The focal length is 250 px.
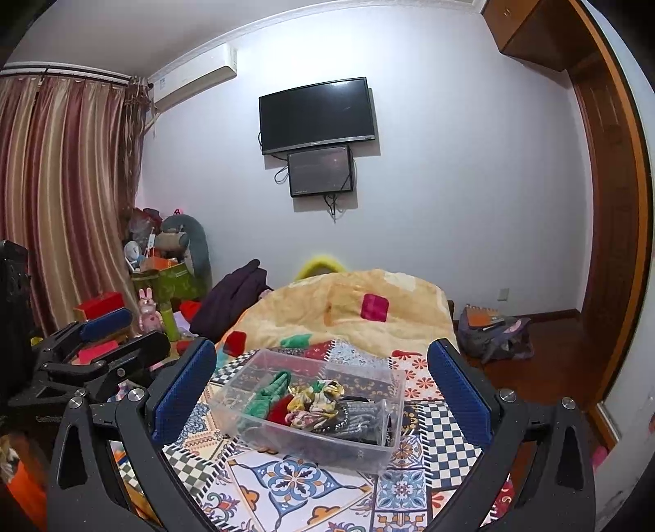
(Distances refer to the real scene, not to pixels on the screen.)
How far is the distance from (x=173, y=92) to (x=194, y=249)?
1.390 meters

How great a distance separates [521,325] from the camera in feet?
3.449

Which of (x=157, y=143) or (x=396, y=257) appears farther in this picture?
(x=157, y=143)

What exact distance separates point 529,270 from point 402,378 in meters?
1.689

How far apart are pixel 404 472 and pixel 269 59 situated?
7.178 feet

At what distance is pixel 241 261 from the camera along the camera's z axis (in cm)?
182.1

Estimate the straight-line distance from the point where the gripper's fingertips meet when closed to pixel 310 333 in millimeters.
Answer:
640

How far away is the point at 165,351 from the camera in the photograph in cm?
12.2

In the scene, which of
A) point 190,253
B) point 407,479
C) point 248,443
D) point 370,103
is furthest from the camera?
point 190,253

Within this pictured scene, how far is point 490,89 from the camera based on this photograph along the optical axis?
41.86 inches

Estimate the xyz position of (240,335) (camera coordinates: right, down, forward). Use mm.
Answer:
(-258, 207, 776)

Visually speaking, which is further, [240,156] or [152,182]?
[152,182]

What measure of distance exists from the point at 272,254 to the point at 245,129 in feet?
3.051

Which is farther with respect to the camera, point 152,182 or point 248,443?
point 152,182

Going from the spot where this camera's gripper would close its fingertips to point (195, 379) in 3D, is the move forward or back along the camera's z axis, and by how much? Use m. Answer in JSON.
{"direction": "back", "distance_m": 0.044}

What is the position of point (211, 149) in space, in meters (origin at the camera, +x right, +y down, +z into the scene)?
(-0.819, -0.926, 1.633)

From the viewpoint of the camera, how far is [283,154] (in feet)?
5.032

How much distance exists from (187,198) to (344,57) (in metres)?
1.586

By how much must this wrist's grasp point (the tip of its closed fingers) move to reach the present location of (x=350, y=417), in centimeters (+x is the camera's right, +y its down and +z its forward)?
(3.7, 14.3, 14.5)

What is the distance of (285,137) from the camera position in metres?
1.424

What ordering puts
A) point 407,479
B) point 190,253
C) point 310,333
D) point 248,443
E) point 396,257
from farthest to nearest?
1. point 190,253
2. point 396,257
3. point 310,333
4. point 248,443
5. point 407,479

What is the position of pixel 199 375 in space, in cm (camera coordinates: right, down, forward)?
(-4.9, 4.3, 8.9)

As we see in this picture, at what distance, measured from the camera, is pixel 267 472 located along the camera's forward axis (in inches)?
10.02

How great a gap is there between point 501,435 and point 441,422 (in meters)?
0.358

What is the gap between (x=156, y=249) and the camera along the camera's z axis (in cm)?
163.4

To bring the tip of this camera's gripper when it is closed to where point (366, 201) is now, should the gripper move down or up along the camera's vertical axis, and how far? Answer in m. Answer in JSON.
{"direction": "up", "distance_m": 0.470}

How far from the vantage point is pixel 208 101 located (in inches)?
60.36
